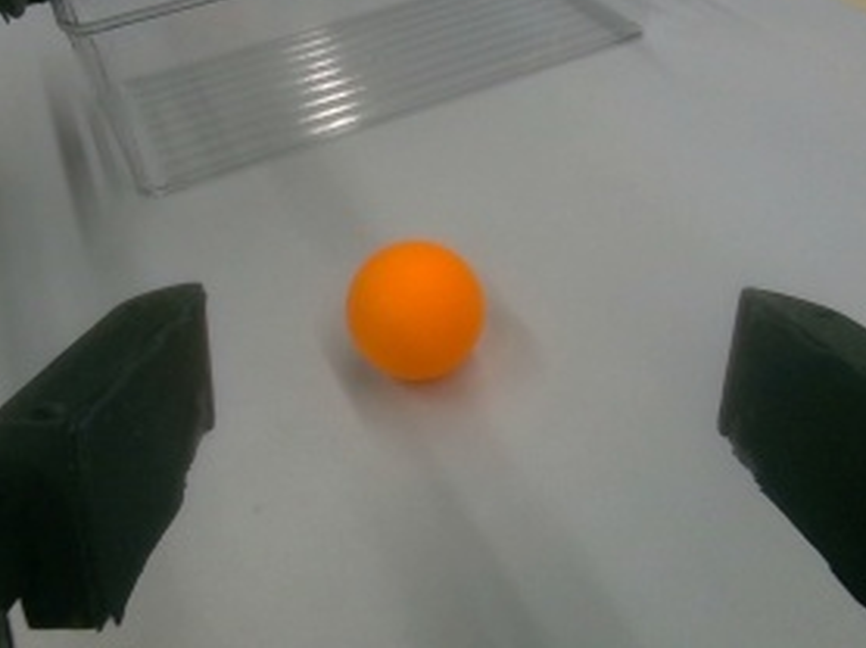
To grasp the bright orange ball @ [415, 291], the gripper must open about 39 millimetres.
